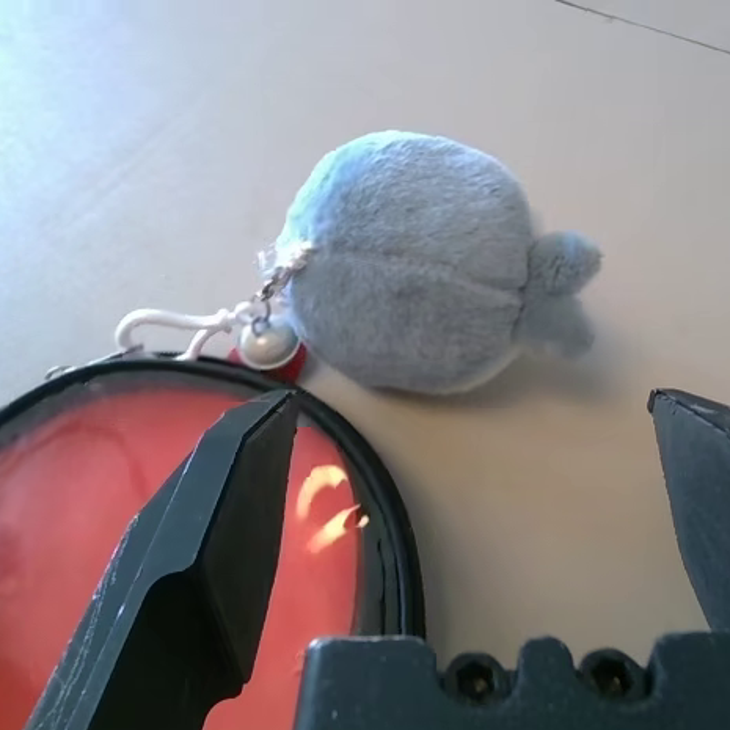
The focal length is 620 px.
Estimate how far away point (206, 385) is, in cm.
20.7
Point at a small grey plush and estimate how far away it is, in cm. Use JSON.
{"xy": [413, 283], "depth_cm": 17.0}
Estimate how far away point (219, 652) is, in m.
0.08
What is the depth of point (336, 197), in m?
0.17
